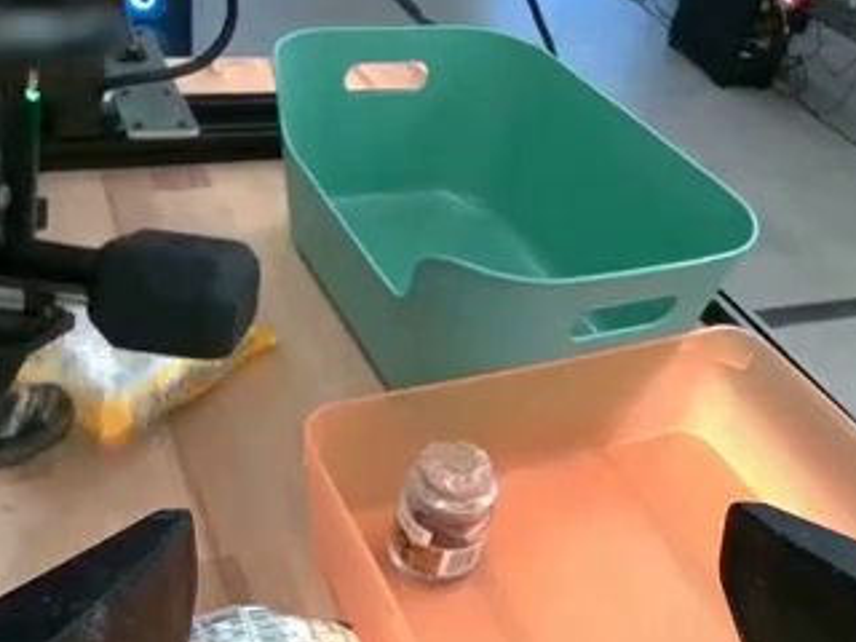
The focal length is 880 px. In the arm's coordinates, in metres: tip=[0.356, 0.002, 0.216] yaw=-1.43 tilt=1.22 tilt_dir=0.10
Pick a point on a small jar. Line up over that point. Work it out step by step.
Small jar: at (445, 509)
Where the gripper would land: below the picture
Offset right in the picture ≈ 0.024 m
Offset up in the picture ≈ 0.172 m
Picture right, in the arm's axes = (cos(yaw), sin(yaw)) = (cos(-1.43), sin(-1.43)) = (0.140, -0.990)
Picture up, in the arm's axes = (-sin(yaw), cos(yaw)) = (0.990, 0.140)
Move = offset right × picture right + offset up × picture up = 0.024 × (0.140, -0.990) + 0.172 × (0.990, 0.140) = (0.174, 0.000) m
Goal = tip + move = (0.356, 0.002) + (0.174, 0.000) = (0.530, 0.002) m
Length of the move = √(0.174² + 0.000²) = 0.174 m
Lined up to begin with (within 0.02 m)? 0.174 ≥ 0.02, so no
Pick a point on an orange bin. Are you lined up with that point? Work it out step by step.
Orange bin: at (621, 597)
Where the gripper would land: below the picture
Offset right in the picture ≈ 0.114 m
Offset up in the picture ≈ 0.175 m
Picture right, in the arm's axes = (cos(yaw), sin(yaw)) = (cos(-1.43), sin(-1.43)) = (0.140, -0.990)
Picture up, in the arm's axes = (-sin(yaw), cos(yaw)) = (0.990, 0.140)
Move = offset right × picture right + offset up × picture up = 0.114 × (0.140, -0.990) + 0.175 × (0.990, 0.140) = (0.189, -0.088) m
Goal = tip + move = (0.356, 0.002) + (0.189, -0.088) = (0.545, -0.086) m
Length of the move = √(0.189² + (-0.088)²) = 0.208 m
Lined up (within 0.02 m)? 0.208 ≥ 0.02, so no
